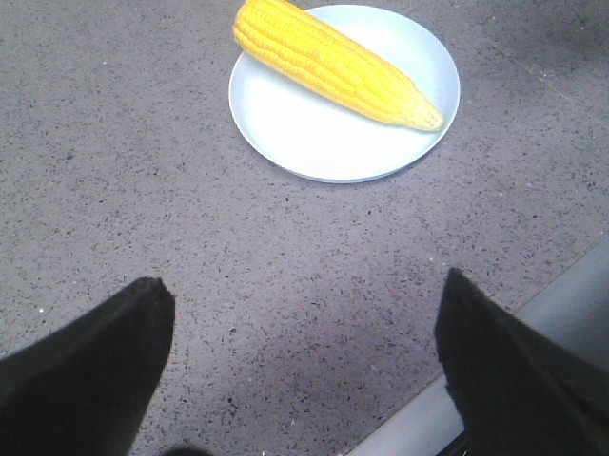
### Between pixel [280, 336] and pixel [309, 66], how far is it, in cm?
20.0 centimetres.

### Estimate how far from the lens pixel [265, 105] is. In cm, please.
38.3 centimetres.

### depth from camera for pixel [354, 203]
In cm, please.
34.2 centimetres.

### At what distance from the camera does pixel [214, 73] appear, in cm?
41.4 centimetres.

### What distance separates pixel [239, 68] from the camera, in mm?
389 millimetres.

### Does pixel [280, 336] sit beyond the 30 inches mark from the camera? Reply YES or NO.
NO.

